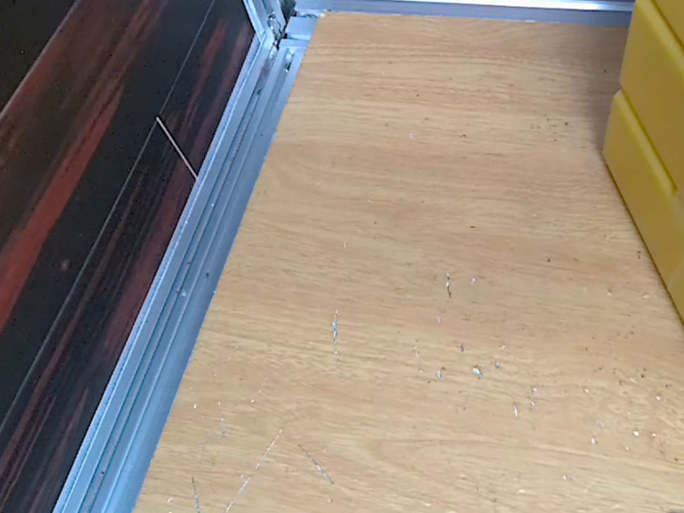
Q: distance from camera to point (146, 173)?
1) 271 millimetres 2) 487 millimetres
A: 2)
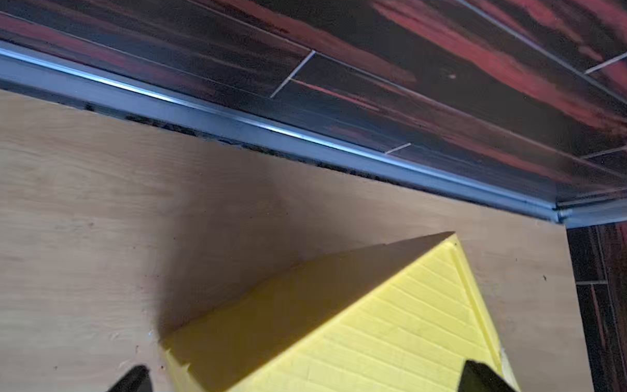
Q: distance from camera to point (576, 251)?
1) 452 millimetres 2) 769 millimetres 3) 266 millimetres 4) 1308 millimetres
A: 2)
